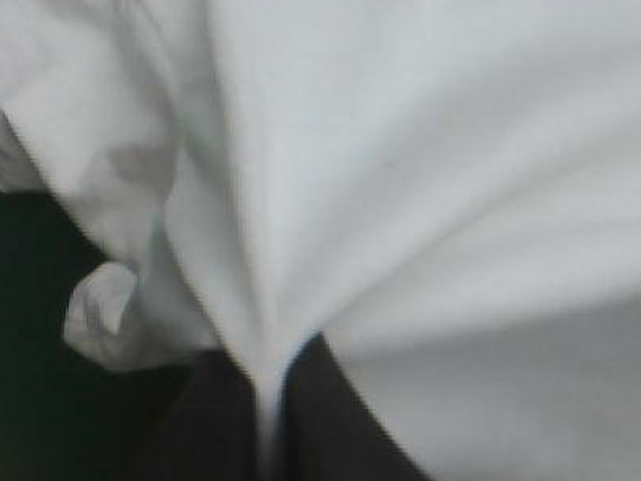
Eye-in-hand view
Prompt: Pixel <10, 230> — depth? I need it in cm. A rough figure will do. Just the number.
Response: 28

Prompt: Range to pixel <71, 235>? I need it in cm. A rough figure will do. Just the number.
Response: 28

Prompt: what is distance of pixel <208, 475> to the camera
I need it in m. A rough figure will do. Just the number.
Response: 0.08

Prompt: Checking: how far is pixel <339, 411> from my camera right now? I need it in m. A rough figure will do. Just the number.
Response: 0.09

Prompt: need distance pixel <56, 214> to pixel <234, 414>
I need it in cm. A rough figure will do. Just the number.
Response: 21

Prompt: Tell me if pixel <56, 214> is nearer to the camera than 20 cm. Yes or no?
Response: No

